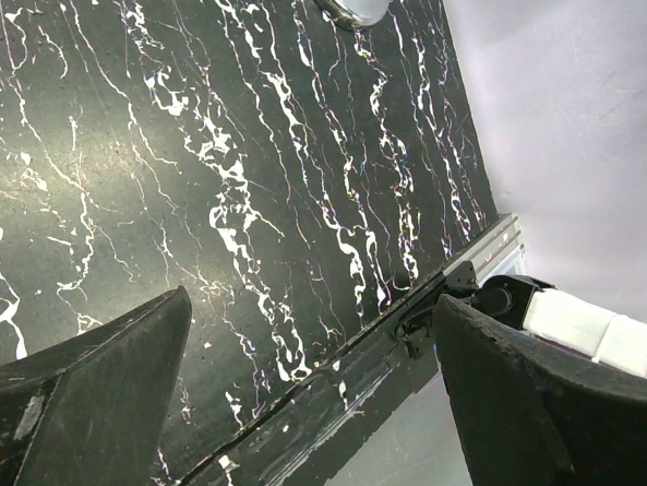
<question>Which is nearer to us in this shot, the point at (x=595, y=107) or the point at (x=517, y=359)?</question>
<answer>point at (x=517, y=359)</answer>
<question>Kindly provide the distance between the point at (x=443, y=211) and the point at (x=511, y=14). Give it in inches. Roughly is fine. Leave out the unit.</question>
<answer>13</answer>
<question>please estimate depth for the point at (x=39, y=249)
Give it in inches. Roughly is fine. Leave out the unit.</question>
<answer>13</answer>
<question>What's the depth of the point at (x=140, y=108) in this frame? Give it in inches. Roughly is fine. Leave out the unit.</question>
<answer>15</answer>
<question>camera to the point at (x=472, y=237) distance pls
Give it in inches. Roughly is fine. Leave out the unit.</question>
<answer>29</answer>
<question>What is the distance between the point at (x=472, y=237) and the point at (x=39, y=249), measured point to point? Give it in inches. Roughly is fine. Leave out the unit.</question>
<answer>25</answer>
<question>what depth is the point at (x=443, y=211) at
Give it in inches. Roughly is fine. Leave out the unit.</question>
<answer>27</answer>
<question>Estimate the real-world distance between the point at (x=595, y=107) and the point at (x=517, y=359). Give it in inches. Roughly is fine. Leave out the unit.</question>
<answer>28</answer>
